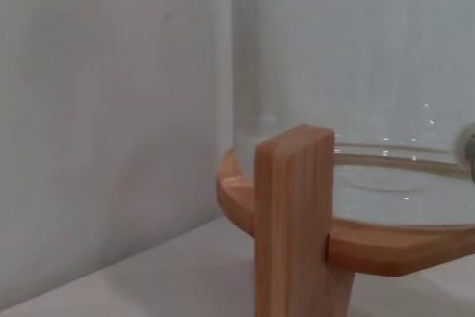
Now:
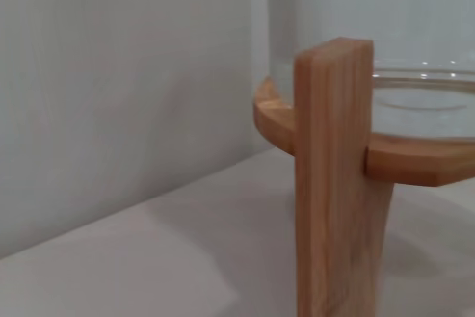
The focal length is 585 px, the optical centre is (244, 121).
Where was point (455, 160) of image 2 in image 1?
[415, 250]
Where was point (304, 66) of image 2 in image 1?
[266, 157]
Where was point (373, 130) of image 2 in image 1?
[334, 216]
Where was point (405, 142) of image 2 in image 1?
[366, 229]
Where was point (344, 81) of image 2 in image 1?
[305, 171]
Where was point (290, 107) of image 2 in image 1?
[252, 185]
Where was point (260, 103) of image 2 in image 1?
[223, 180]
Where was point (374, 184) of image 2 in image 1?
[335, 272]
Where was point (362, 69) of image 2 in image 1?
[323, 160]
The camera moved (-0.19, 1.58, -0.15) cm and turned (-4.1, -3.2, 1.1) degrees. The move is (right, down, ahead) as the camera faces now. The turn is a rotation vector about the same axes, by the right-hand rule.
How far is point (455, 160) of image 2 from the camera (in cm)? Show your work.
Same point in image 1: (415, 250)
Lens distortion: small
Corrected for the turn = (415, 250) rotated by (4.1, 3.2, -1.1) degrees = (451, 205)
Parallax in y = 205 - 160 = 45 px
Pixels from centre = 205 - 121 = 84 px
Depth = (focal length * move down - pixels from centre * move ahead) / parallax = (585 * 1.58 - 84 * (-0.15)) / 45 = (924.3 - (-12.6)) / 45 = 936.9 / 45 = 20.8 cm
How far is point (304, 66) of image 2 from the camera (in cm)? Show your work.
Same point in image 1: (266, 157)
Lens distortion: small
Corrected for the turn = (266, 157) rotated by (4.1, 3.2, -1.1) degrees = (299, 114)
Parallax in y = 114 - 66 = 48 px
Pixels from centre = 114 - 121 = -7 px
Depth = (focal length * move down - pixels from centre * move ahead) / parallax = (585 * 1.58 - (-7) * (-0.15)) / 48 = (924.3 - 1.05) / 48 = 923.25 / 48 = 19.2 cm
